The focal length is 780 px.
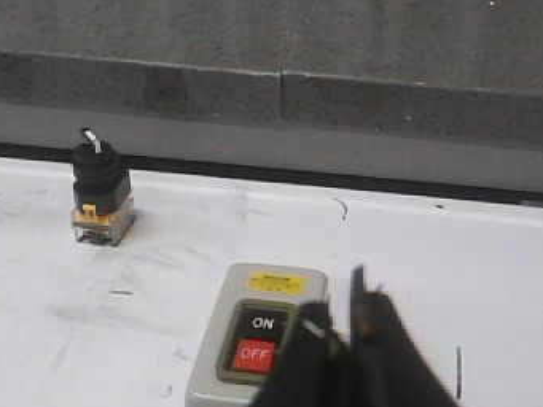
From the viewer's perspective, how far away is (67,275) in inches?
19.95

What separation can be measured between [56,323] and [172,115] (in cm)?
16.8

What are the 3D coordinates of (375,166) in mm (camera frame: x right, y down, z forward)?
(76, -27, 573)

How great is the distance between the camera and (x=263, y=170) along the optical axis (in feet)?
1.947

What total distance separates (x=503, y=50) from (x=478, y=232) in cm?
13.7

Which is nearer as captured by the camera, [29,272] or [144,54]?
[29,272]

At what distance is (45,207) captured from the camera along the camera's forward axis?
0.567 meters

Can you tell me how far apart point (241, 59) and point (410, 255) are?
17.8 centimetres

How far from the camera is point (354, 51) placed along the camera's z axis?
55.5cm

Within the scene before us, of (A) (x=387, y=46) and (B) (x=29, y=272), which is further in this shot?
(A) (x=387, y=46)

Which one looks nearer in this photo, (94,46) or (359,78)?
(359,78)

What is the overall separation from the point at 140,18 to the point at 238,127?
0.120m

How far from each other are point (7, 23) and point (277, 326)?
0.344 m

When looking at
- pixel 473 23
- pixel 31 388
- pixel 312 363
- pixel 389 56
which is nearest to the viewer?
pixel 312 363

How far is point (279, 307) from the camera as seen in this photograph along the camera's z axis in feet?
1.327

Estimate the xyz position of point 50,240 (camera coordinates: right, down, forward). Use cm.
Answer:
(-14.5, 2.4, 53.5)

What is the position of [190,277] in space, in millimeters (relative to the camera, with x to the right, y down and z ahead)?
(-51, 46, 503)

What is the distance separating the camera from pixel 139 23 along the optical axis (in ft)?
1.961

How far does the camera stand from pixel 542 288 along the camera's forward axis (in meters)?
0.487

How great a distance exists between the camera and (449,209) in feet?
1.826

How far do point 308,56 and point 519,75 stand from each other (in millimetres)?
148

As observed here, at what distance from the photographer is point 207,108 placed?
0.552 m

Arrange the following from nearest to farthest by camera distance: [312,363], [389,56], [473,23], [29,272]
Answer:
[312,363], [29,272], [389,56], [473,23]
